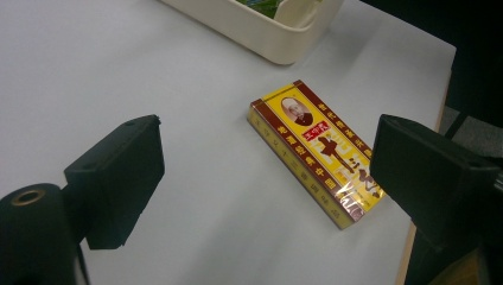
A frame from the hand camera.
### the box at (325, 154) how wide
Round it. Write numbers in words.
six centimetres

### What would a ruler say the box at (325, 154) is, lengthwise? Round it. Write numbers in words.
twelve centimetres

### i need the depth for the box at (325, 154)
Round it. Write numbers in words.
twenty centimetres

